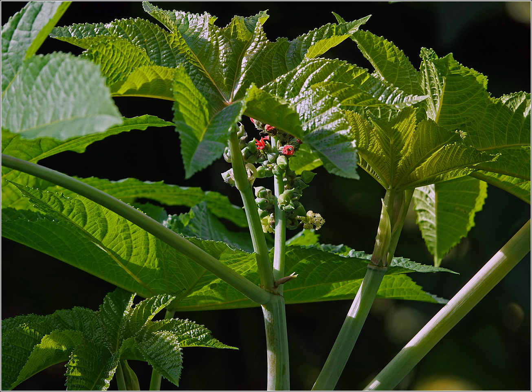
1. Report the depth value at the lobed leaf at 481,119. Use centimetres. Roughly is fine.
about 46 centimetres
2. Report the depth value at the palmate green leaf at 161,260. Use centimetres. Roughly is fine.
about 50 centimetres
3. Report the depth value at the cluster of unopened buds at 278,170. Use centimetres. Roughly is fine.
about 45 centimetres
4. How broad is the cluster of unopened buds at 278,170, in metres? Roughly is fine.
about 0.07 metres
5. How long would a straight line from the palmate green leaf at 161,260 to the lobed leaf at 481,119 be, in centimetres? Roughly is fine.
about 29 centimetres
